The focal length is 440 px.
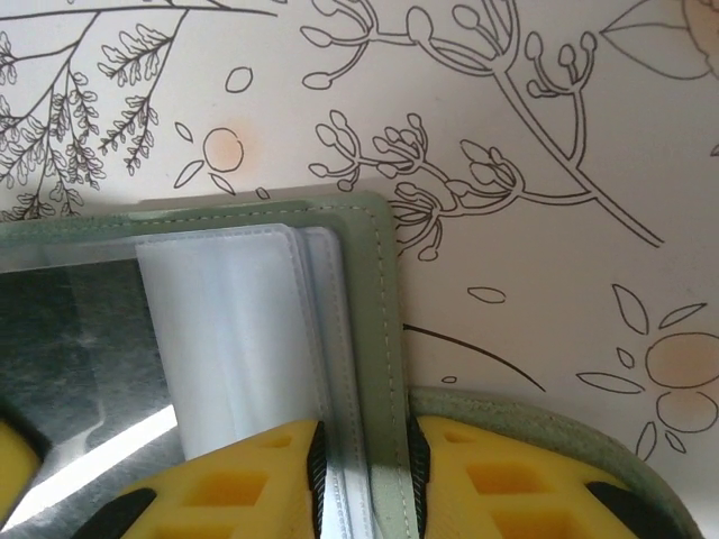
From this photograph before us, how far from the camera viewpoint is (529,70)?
0.228 ft

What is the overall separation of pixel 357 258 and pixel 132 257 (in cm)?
5.0

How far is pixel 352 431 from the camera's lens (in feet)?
0.307

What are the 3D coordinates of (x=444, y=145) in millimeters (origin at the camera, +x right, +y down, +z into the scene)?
(14, -22, 76)

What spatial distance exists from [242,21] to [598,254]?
76mm

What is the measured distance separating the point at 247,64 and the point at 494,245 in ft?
0.186

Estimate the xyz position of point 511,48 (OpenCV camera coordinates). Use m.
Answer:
(0.024, -0.035, 0.070)

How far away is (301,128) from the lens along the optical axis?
82 mm

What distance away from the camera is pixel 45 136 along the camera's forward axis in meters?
0.099

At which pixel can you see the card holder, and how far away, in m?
(382, 292), 0.085 m

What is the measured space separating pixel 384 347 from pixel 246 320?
0.097 ft

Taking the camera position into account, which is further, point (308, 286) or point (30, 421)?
point (30, 421)

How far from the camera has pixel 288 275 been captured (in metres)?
0.087

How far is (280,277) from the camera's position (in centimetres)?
8.7

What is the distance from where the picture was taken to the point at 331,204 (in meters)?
0.084

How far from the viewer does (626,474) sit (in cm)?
8.1

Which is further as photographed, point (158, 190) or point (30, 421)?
point (30, 421)

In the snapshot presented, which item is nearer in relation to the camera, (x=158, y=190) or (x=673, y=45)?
(x=673, y=45)
